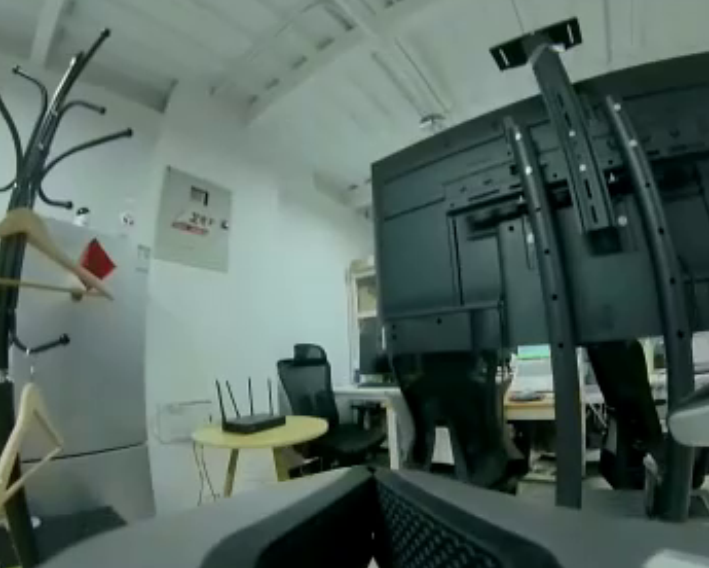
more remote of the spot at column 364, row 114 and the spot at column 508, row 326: The spot at column 364, row 114
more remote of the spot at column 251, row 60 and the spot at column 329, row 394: The spot at column 329, row 394
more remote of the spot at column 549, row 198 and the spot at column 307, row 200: The spot at column 307, row 200
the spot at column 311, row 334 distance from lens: 8.4 ft
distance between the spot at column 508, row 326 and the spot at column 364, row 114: 7.6 ft
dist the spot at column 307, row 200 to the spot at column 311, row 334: 4.3 ft
